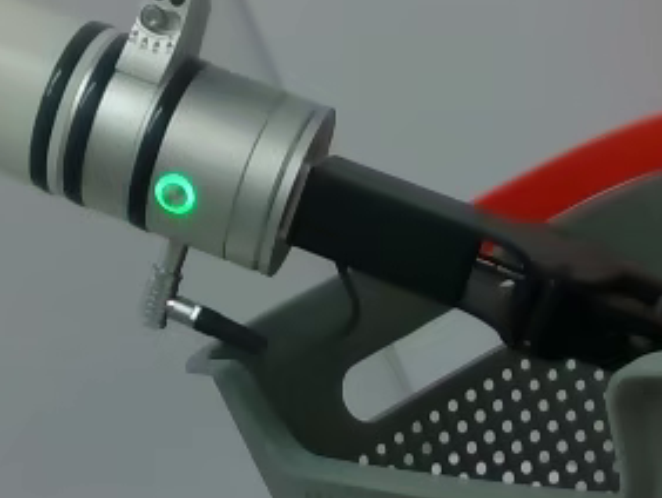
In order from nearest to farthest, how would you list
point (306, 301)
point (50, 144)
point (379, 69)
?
point (50, 144) < point (306, 301) < point (379, 69)

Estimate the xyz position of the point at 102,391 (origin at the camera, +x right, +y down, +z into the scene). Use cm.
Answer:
(-14.6, 9.1, 89.6)

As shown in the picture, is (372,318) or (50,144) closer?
(50,144)

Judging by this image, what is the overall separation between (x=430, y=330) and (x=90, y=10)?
1.004 ft

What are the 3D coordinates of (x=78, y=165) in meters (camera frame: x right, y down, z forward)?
(-0.089, -0.029, 0.495)

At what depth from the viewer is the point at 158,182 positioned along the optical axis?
0.491 m

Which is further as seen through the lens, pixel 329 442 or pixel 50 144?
pixel 329 442

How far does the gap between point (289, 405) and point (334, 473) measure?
121 mm

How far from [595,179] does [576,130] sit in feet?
0.360

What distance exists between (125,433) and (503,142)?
30.2 cm

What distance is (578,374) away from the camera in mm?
656

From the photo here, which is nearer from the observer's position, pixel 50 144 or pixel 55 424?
pixel 50 144

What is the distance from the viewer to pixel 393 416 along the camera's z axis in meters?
0.619

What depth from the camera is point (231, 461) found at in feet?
3.045

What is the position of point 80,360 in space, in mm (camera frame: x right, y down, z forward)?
(-158, 71, 891)

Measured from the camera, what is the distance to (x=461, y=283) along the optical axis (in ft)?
1.630

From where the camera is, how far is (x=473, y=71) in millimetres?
808

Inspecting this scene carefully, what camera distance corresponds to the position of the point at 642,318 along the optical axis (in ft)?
1.574

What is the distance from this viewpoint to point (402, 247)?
497mm

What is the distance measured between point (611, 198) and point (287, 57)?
33.3 cm

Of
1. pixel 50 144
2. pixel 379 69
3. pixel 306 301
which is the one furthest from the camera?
pixel 379 69

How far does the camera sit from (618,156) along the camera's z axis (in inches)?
25.83

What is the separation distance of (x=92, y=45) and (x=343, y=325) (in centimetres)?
17.7
